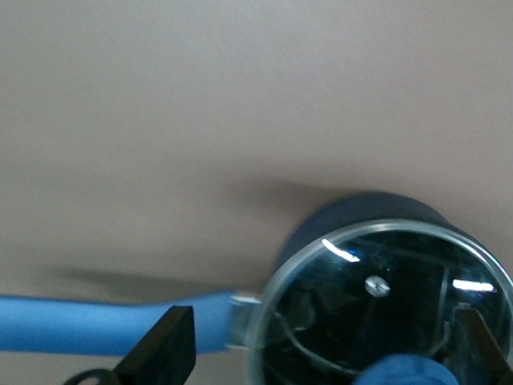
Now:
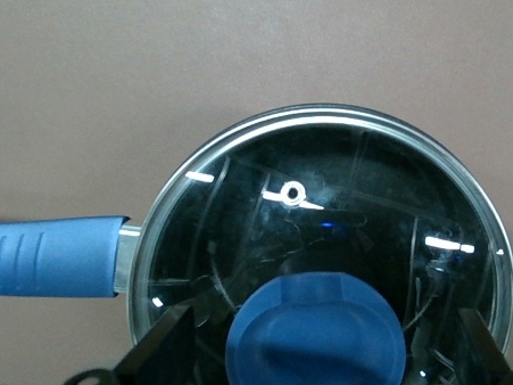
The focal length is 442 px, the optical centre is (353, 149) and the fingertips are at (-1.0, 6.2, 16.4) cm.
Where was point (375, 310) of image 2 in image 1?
[446, 381]
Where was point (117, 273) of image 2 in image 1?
[229, 334]
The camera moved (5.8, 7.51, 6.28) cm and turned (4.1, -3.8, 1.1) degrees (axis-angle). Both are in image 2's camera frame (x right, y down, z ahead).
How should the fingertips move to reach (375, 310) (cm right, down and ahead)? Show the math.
Same point in image 1: (446, 381)
Lens distortion: small
With the camera's turn undone = (446, 381) rotated by (-4.1, 3.8, -1.1) degrees = (487, 425)
Shift in y = 425 - 310 = 115 px
Pixels from centre = 425 - 149 = 276 px
Depth = (focal length * move down - pixels from centre * move ahead) / shift = (442 * 7.51 - 276 * 6.28) / 115 = (3319.42 - 1733.28) / 115 = 1586.14 / 115 = 13.8 cm
Right of the camera = (x - centre x) * depth / focal length = (375 - 353) * 13.8 / 442 = 0.7 cm
Down from the camera = (y - centre y) * depth / focal length = (310 - 149) * 13.8 / 442 = 5.0 cm
Offset = (right, down, depth) - fingertips = (0.7, 5.0, 13.8) - (-1.0, 6.2, 16.4) = (1.7, -1.2, -2.6) cm
Is that point where the fingertips would close? maybe
